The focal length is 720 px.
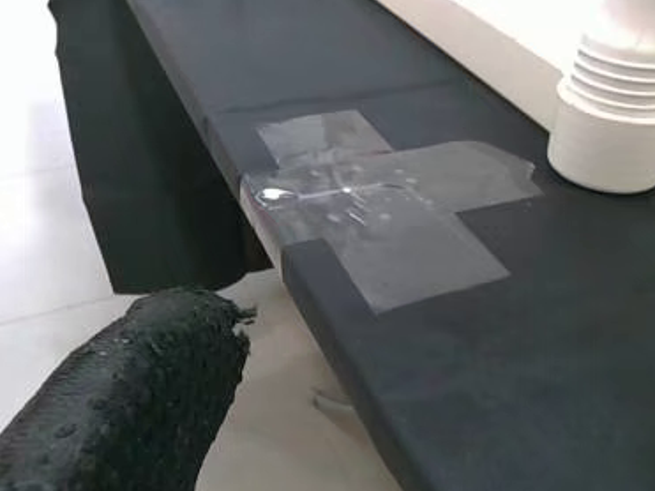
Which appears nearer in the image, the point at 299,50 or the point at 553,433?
the point at 553,433

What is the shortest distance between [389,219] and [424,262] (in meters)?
0.03

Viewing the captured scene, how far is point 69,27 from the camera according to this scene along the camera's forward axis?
35.04 inches

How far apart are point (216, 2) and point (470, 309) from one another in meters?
0.37

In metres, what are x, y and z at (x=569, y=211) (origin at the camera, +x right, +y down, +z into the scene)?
(0.103, -0.015, 0.299)

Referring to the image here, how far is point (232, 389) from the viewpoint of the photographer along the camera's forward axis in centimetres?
10.3

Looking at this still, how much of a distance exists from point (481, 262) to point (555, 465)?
9.3cm

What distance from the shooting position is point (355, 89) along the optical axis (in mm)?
400

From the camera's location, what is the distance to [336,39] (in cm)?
46.6

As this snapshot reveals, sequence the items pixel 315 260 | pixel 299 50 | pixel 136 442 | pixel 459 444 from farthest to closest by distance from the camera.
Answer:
pixel 299 50 → pixel 315 260 → pixel 459 444 → pixel 136 442

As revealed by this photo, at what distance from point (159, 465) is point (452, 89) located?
1.174 ft

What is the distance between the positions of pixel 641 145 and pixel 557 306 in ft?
0.34

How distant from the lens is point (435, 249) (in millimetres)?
272

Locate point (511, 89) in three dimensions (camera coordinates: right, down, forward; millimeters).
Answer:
(100, -85, 383)

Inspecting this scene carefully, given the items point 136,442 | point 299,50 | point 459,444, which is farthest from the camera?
point 299,50

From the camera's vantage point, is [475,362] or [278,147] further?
[278,147]

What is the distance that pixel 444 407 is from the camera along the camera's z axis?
0.21 metres

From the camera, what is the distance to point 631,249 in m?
0.28

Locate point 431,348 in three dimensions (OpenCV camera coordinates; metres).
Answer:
(0.033, 0.033, 0.227)

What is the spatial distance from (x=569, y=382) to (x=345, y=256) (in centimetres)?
9.5

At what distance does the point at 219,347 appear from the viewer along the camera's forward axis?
0.310 feet

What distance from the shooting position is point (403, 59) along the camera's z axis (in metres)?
0.44

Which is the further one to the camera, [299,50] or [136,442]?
[299,50]
